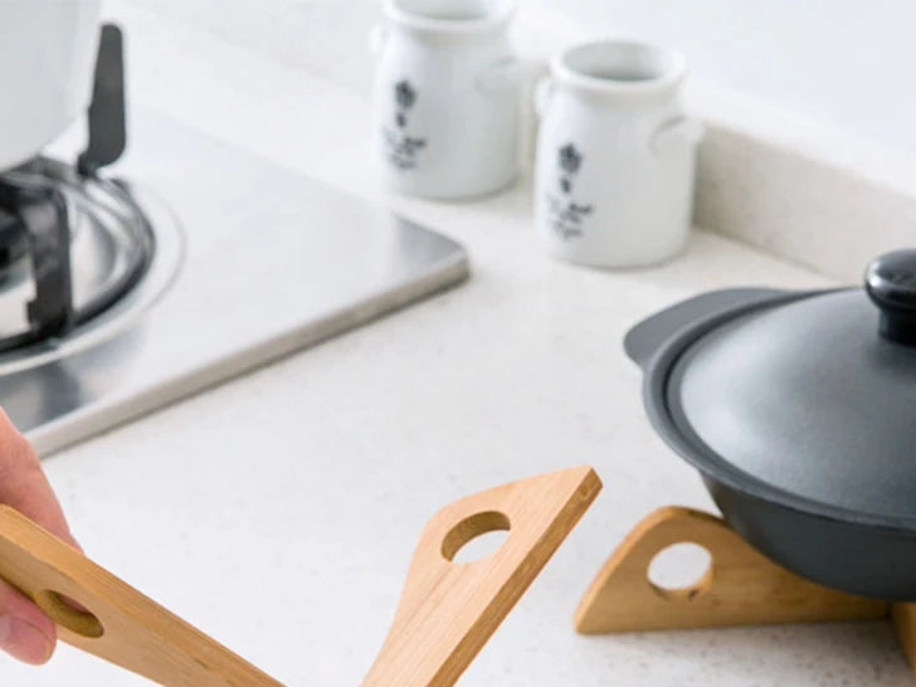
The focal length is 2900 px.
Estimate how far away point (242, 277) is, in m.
1.304
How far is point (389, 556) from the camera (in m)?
1.118
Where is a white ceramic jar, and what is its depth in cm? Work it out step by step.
Position in the image: (613, 156)
Endpoints: (613, 264), (615, 40)
Apparent size = √((615 − 613)² + (264 − 40)²) = 224 px
Real size ≈ 10.0 cm
Distance from the camera = focal length × real size / apparent size = 2900 × 10.0 / 224 = 129.5 cm
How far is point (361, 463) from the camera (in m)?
1.180
